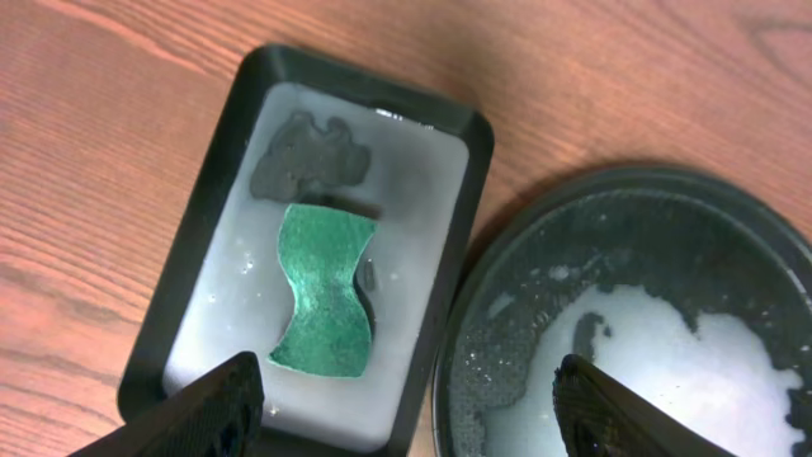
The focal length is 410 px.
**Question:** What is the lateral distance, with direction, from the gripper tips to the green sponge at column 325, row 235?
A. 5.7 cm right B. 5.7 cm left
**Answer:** B

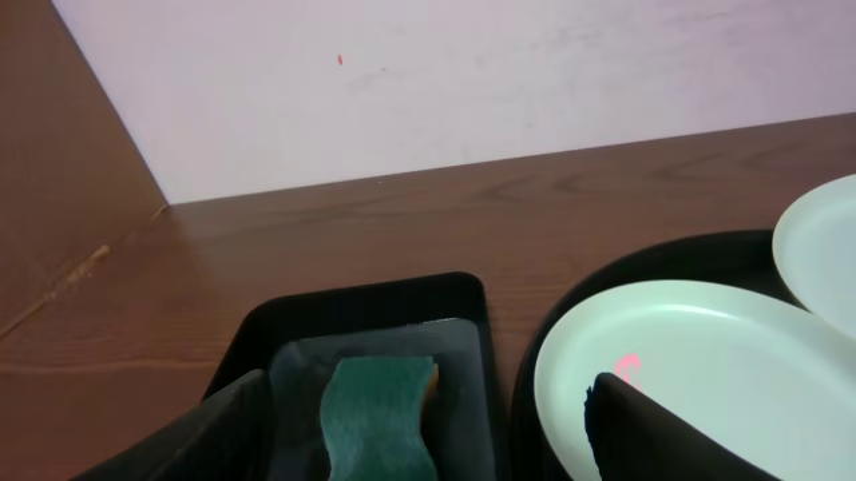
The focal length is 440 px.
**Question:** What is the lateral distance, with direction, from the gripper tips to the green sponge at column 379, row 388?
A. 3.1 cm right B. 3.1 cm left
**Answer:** B

